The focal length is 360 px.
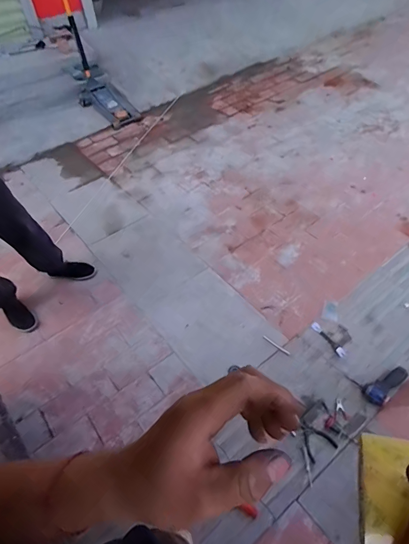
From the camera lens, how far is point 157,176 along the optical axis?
2611 millimetres

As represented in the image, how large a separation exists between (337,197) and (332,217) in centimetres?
19.3

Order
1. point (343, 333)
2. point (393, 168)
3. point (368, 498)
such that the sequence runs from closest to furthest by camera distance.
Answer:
point (368, 498)
point (343, 333)
point (393, 168)

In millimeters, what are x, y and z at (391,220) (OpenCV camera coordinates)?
(1132, -311, 2170)

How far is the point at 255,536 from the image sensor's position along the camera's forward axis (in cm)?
123.8

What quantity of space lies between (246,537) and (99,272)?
55.01 inches

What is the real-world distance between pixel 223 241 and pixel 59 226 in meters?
1.064

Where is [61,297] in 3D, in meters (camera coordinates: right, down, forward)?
(-0.758, 0.133, 1.896)

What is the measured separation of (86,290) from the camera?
191.6 centimetres

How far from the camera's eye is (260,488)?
22.4cm

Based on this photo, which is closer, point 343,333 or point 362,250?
point 343,333

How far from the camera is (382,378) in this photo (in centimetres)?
154.4

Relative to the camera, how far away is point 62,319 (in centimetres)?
180.4

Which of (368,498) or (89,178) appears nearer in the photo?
(368,498)

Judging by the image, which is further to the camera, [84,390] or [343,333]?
[343,333]

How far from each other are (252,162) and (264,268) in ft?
3.311

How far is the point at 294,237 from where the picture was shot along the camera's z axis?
213.5 cm

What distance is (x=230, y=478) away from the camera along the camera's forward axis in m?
0.224

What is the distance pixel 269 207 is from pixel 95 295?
1196mm

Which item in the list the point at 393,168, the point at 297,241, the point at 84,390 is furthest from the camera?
the point at 393,168

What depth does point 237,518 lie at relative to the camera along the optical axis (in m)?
1.266

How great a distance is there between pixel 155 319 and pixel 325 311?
2.772 ft

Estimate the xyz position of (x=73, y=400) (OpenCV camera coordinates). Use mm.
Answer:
(-567, 555, 1551)
